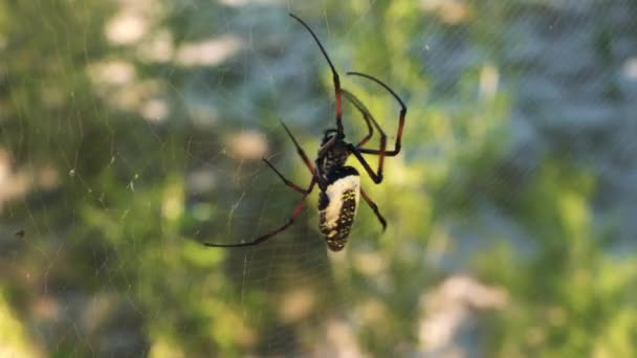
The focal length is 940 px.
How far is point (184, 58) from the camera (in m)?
0.309
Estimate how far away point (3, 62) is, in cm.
21.8
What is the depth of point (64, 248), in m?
0.251
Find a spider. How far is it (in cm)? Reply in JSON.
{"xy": [334, 166], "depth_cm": 23.9}
